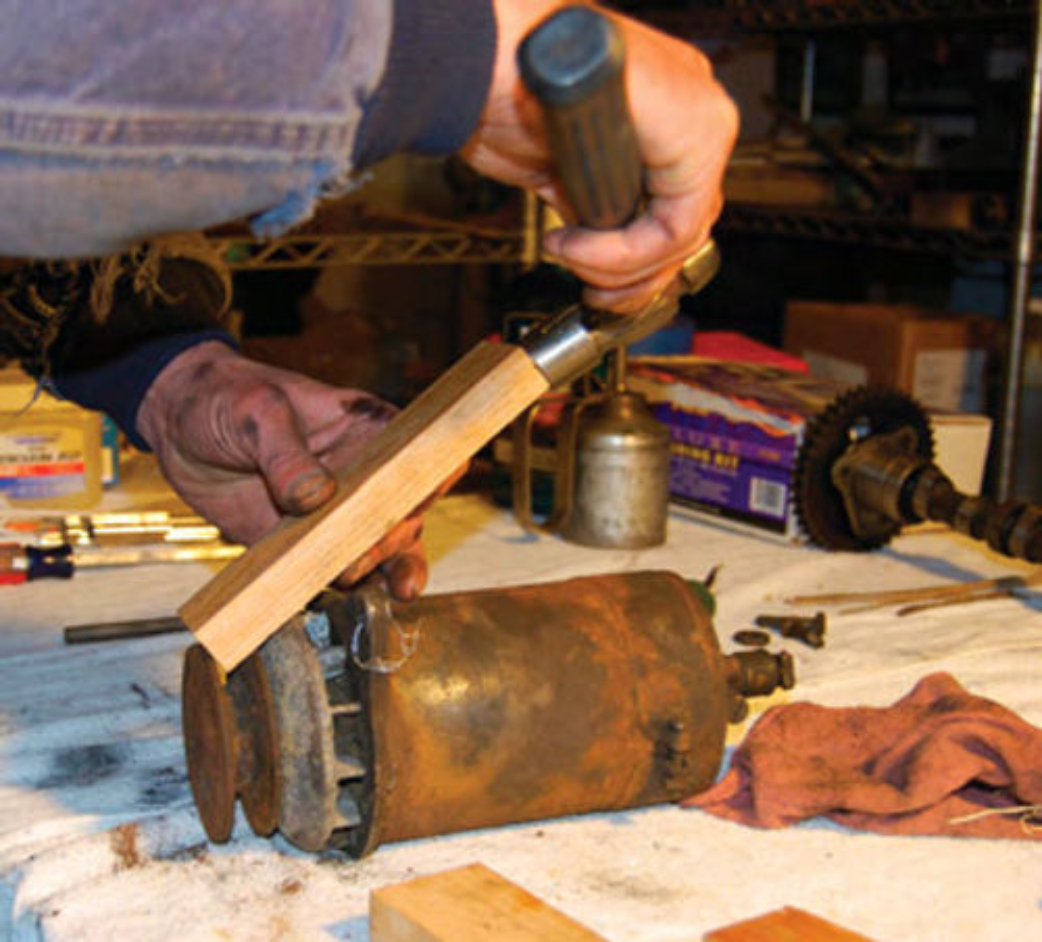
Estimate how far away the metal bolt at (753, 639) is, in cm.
136.8
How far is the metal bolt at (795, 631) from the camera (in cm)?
139.3
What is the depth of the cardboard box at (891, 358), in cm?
240.8
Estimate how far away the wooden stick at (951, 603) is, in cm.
151.8
